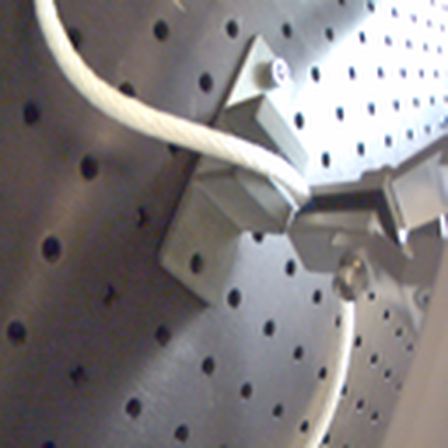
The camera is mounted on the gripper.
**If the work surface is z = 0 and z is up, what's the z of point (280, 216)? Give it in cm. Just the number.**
2.8

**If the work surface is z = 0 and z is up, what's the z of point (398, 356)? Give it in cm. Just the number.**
0.0

